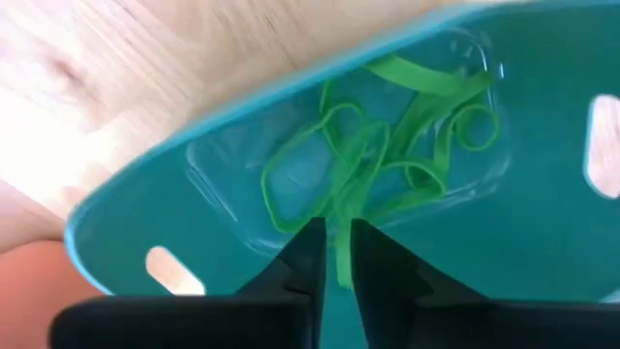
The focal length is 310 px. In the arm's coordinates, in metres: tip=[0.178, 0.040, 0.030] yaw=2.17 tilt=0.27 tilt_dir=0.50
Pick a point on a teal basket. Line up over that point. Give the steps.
Teal basket: at (517, 232)
Spot straight below the gripper: (337, 174)
Offset right in the picture ≈ 0.070 m
Offset up in the picture ≈ -0.010 m
Picture right, in the arm's axes = (cos(yaw), sin(yaw)) = (cos(2.17), sin(2.17)) = (-0.564, 0.826)
Picture up, in the arm's axes = (-sin(yaw), cos(yaw)) = (-0.826, -0.564)
Move = offset right · picture right + offset up · picture up = 0.070 · (-0.564, 0.826) + (-0.010) · (-0.826, -0.564) = (-0.031, 0.063) m
New position = tip + move = (0.178, 0.040) + (-0.031, 0.063) = (0.147, 0.103) m
Length of the move = √((-0.031)² + 0.063²) = 0.070 m
Already lined up (within 0.02 m)? 0.070 ≥ 0.02, so no
